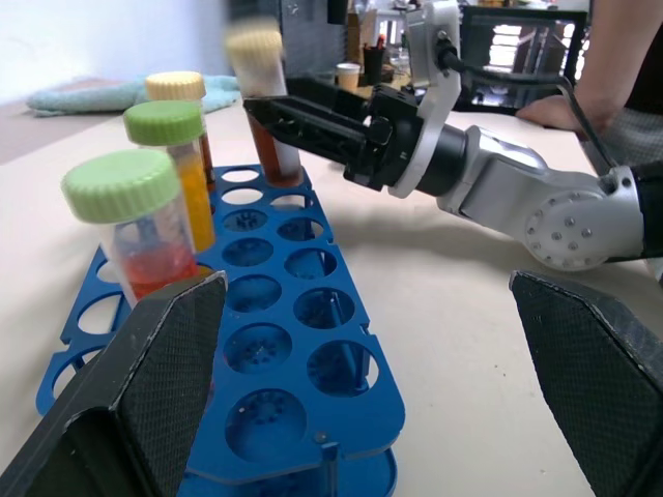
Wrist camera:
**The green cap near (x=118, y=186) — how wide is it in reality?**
36 millimeters.

